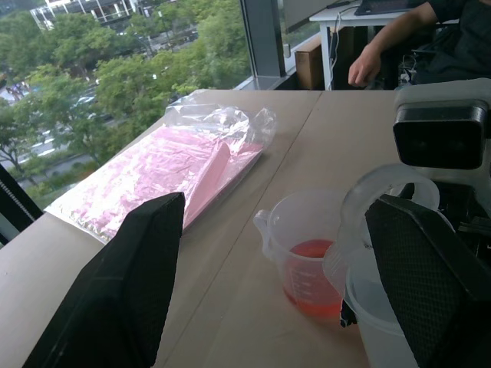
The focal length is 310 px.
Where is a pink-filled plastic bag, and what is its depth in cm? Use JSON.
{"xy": [207, 146], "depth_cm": 55.3}
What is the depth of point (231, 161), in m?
0.52
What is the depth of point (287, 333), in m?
0.29
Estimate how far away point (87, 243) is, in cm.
44.9
